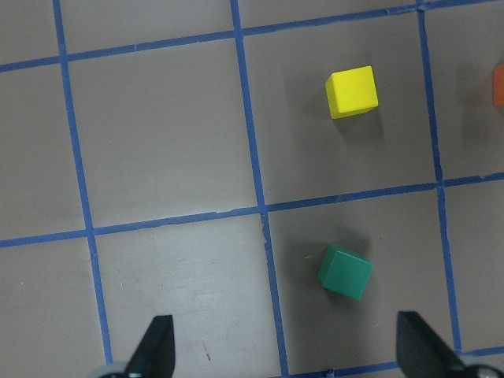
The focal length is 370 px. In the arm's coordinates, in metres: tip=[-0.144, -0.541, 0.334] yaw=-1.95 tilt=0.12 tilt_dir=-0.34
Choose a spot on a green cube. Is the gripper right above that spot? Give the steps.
Green cube: pixel (345, 271)
Spot straight below the gripper: (267, 234)
Offset right in the image ≈ 0.094 m
Offset up in the image ≈ -0.040 m
Image right, in the arm's axes = (cos(yaw), sin(yaw)) = (cos(-1.95), sin(-1.95)) = (-0.370, -0.929)
Image up, in the arm's axes = (-sin(yaw), cos(yaw)) = (0.929, -0.370)
Move = offset right × image right + offset up × image up = 0.094 × (-0.370, -0.929) + (-0.040) × (0.929, -0.370) = (-0.072, -0.073) m
Target = tip + move = (-0.144, -0.541) + (-0.072, -0.073) = (-0.216, -0.614) m
Distance to move = √((-0.072)² + (-0.073)²) = 0.103 m
Lined up (within 0.02 m)? 0.103 ≥ 0.02, so no
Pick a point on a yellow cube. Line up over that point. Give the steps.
Yellow cube: pixel (350, 88)
Spot straight below the gripper: (267, 234)
Offset right in the image ≈ 0.102 m
Offset up in the image ≈ 0.181 m
Image right, in the arm's axes = (cos(yaw), sin(yaw)) = (cos(-1.95), sin(-1.95)) = (-0.370, -0.929)
Image up, in the arm's axes = (-sin(yaw), cos(yaw)) = (0.929, -0.370)
Move = offset right × image right + offset up × image up = 0.102 × (-0.370, -0.929) + 0.181 × (0.929, -0.370) = (0.130, -0.162) m
Target = tip + move = (-0.144, -0.541) + (0.130, -0.162) = (-0.014, -0.703) m
Distance to move = √(0.130² + (-0.162)²) = 0.208 m
Lined up already (within 0.02 m)? 0.208 ≥ 0.02, so no
